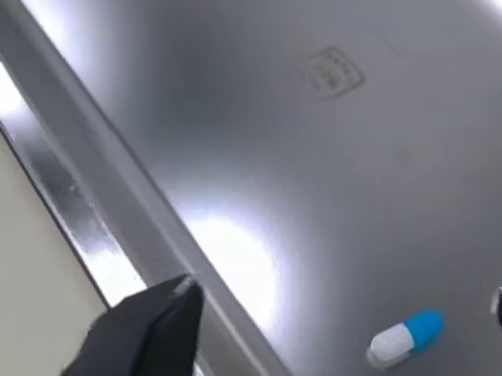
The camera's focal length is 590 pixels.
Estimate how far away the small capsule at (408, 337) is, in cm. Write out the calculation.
Real size ≈ 2.3 cm
Edges: (367, 359), (442, 320)
Size in the image = sqrt((442 - 367)^2 + (359 - 320)^2) = 85 px
Distance = focal length * real size / size in the image = 590 * 2.3 / 85 = 16.0 cm
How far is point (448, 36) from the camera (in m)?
0.217
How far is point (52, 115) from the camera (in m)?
0.190
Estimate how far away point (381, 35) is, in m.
0.216
